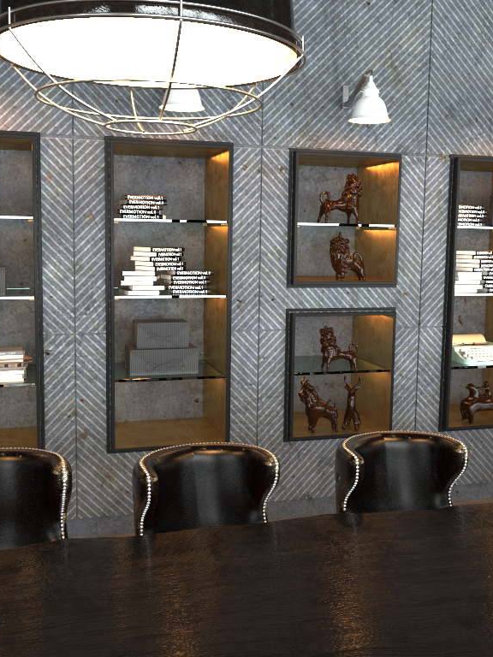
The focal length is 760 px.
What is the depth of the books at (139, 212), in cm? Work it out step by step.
Edge pixels: (118, 212), (160, 213)
True span ≈ 24.8 cm
Apparent span = √((160 − 118)² + (213 − 212)²) = 42 px
Depth = focal length × true span ÷ apparent span = 760 × 24.8 ÷ 42 = 448.8 cm
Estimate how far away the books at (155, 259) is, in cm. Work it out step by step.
Edge pixels: (130, 258), (180, 258)
True span ≈ 30.5 cm
Apparent span = 180 − 130 = 50 px
Depth = focal length × true span ÷ apparent span = 760 × 30.5 ÷ 50 = 463.6 cm
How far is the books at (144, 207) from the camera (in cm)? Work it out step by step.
Edge pixels: (121, 206), (162, 208)
True span ≈ 24.6 cm
Apparent span = √((162 − 121)² + (208 − 206)²) = 41 px
Depth = focal length × true span ÷ apparent span = 760 × 24.6 ÷ 41 = 456.0 cm
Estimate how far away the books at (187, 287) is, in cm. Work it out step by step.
Edge pixels: (167, 288), (207, 286)
True span ≈ 24.6 cm
Apparent span = √((207 − 167)² + (288 − 286)²) = 40 px
Depth = focal length × true span ÷ apparent span = 760 × 24.6 ÷ 40 = 467.4 cm
